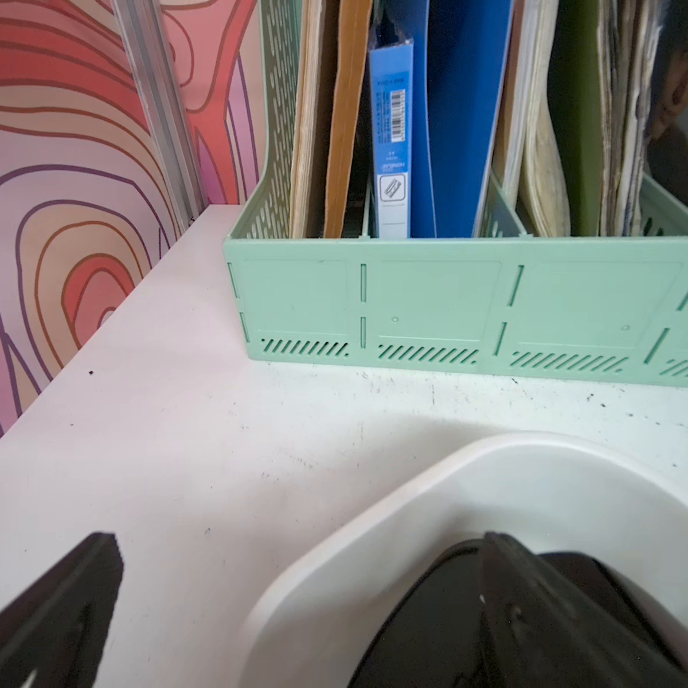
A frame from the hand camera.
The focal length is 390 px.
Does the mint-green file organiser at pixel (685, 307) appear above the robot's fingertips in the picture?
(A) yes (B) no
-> A
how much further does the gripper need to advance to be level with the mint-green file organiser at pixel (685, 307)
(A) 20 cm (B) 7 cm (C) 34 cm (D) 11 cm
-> D
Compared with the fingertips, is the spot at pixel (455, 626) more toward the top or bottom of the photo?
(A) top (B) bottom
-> B
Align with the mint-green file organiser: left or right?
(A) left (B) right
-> B
